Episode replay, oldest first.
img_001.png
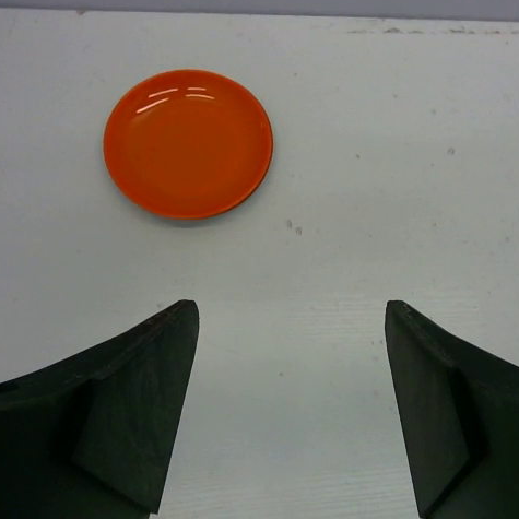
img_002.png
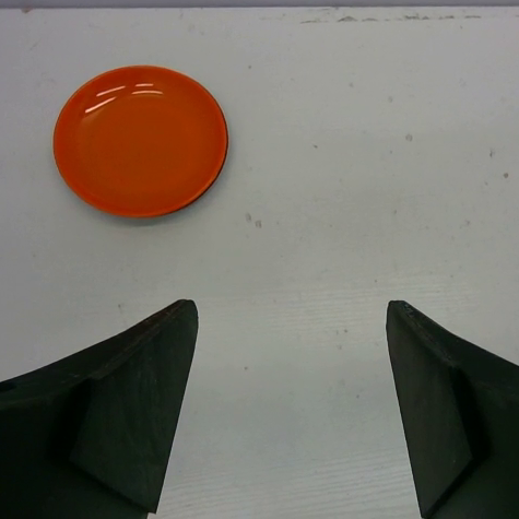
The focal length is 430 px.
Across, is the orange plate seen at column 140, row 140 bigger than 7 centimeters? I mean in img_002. Yes
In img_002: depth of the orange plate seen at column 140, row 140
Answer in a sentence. From where the picture was taken, the orange plate seen at column 140, row 140 is about 39.6 centimeters away.
